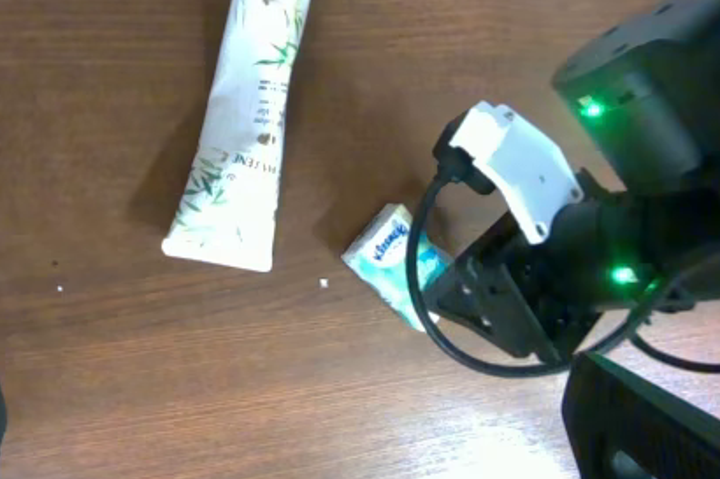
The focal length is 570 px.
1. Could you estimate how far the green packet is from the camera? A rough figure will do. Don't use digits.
three hundred seventy-three millimetres
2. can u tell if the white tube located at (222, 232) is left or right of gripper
left
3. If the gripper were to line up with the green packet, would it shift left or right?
right
